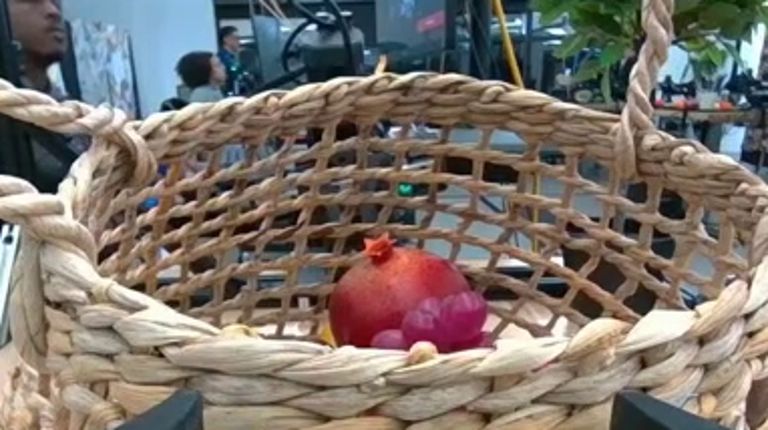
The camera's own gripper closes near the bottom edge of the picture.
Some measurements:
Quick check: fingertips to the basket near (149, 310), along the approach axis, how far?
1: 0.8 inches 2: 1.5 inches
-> 2
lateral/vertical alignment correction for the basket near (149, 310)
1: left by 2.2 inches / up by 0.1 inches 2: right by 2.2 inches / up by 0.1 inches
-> 1
